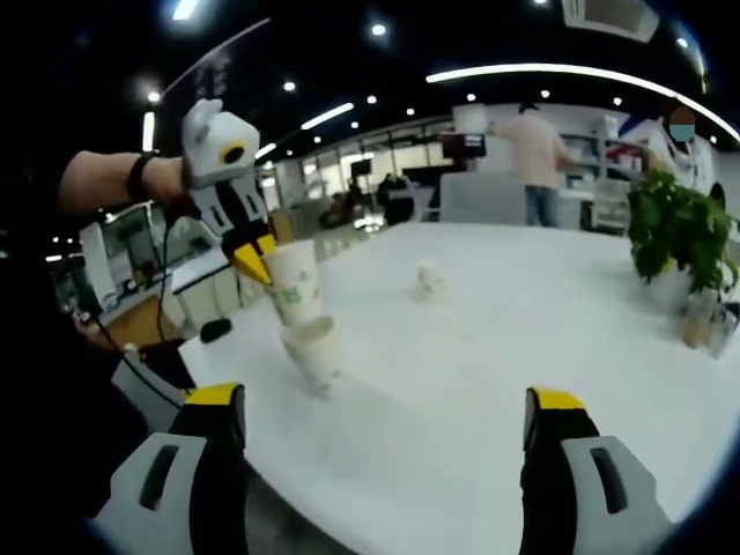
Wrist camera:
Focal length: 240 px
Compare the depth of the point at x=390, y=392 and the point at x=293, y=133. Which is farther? point at x=293, y=133
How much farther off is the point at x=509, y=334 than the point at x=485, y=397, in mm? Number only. 99
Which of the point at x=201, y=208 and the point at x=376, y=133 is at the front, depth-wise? point at x=201, y=208
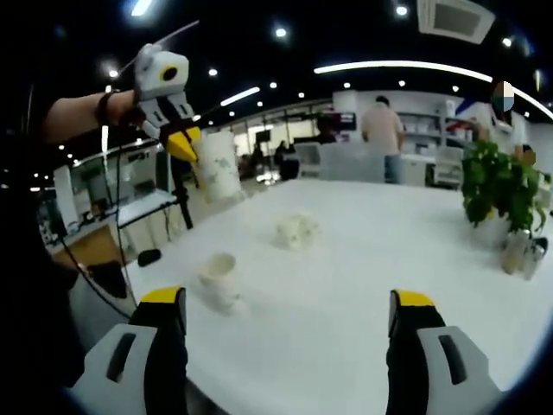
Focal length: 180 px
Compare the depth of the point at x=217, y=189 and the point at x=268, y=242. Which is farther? point at x=268, y=242
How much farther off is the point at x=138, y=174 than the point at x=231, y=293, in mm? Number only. 4264
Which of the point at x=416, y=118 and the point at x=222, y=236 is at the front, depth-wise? point at x=222, y=236
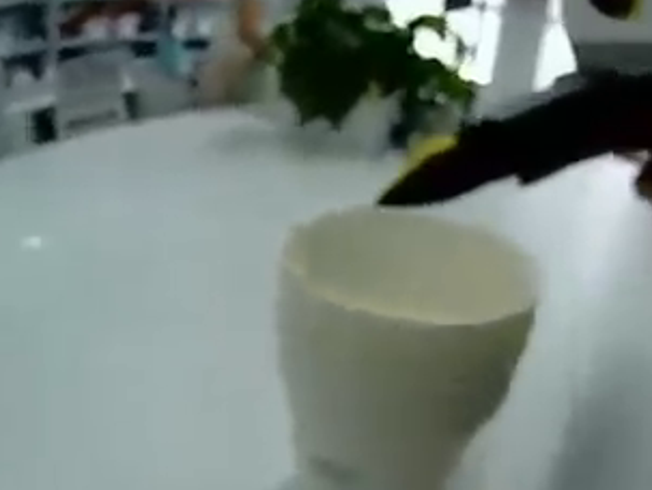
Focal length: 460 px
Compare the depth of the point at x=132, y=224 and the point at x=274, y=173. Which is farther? point at x=274, y=173
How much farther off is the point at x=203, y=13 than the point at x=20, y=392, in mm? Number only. 4746
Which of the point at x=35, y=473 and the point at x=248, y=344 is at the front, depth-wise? point at x=35, y=473
